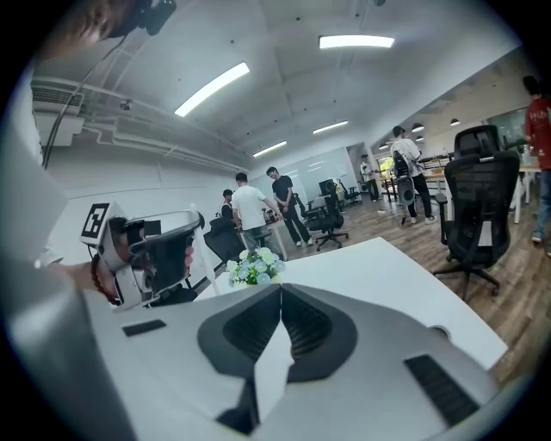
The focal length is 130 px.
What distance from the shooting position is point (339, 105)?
3550mm

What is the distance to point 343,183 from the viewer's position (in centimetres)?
488.6

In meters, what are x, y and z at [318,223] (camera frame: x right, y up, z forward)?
(0.681, -0.064, 2.154)

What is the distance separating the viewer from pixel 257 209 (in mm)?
1972

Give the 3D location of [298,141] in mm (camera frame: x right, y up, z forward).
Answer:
(817, 3290, 4972)

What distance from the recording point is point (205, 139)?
10.786 ft

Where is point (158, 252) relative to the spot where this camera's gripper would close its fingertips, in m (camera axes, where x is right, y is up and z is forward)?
(-0.163, 0.006, 0.036)

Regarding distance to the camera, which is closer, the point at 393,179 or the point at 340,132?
the point at 393,179

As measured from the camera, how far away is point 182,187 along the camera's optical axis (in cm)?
264.3

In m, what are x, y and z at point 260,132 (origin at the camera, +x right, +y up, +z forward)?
(-0.678, 3.216, 4.230)

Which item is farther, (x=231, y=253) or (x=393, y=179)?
(x=393, y=179)

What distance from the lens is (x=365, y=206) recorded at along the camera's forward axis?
3.921 meters

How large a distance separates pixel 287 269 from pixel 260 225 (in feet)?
4.697

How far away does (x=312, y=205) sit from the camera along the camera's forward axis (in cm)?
440.1

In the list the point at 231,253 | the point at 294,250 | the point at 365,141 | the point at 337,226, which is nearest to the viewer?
the point at 231,253

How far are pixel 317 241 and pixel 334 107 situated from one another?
15.754 ft

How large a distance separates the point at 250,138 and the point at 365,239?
4.906 metres

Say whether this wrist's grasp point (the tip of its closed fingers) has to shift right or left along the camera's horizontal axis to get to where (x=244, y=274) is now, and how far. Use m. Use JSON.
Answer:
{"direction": "left", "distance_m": 0.091}

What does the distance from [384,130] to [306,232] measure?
4.257m

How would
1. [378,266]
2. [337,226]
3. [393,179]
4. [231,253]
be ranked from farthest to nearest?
1. [393,179]
2. [337,226]
3. [231,253]
4. [378,266]

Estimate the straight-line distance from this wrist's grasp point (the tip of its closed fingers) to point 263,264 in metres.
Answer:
0.273

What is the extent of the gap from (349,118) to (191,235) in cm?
667.3

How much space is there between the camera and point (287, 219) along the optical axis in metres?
2.747

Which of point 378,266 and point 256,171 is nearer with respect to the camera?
point 378,266

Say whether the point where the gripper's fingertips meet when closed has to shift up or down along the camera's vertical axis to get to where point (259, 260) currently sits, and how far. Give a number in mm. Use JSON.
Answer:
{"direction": "down", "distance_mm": 71}

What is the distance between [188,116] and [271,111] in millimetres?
2358

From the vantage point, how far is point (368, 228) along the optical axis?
90.10 inches
